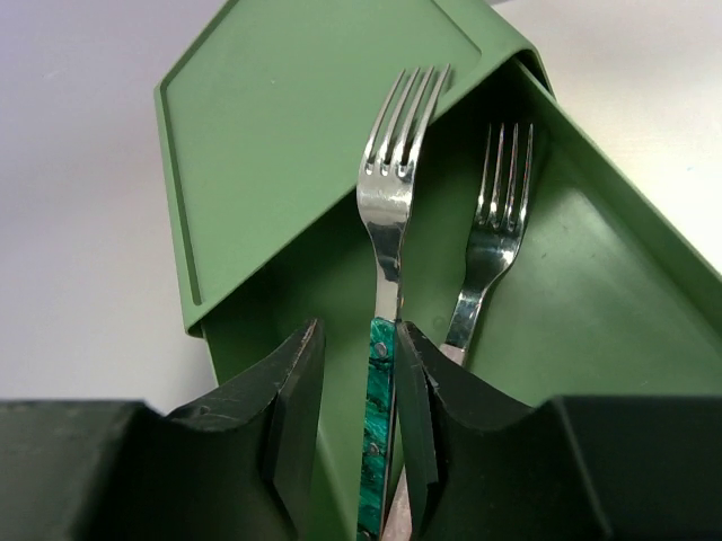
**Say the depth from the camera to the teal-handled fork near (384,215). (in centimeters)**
15.8 centimeters

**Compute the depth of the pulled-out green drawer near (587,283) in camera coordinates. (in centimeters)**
17.8 centimeters

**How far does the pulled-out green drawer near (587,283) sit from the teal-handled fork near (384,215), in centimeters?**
8.9 centimeters

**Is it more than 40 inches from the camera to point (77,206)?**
no

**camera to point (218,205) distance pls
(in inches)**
8.9 inches

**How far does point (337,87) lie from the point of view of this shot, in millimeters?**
195 millimeters

